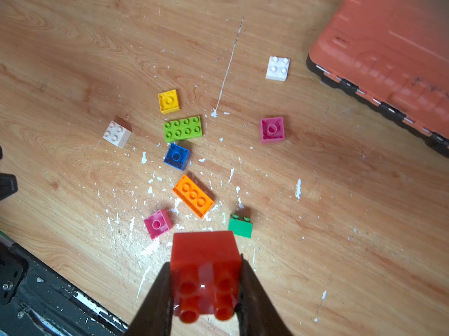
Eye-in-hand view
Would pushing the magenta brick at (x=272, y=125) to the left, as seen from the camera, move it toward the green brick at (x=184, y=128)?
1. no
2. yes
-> 2. yes
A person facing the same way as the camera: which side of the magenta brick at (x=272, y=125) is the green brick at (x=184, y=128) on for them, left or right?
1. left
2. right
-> 1. left
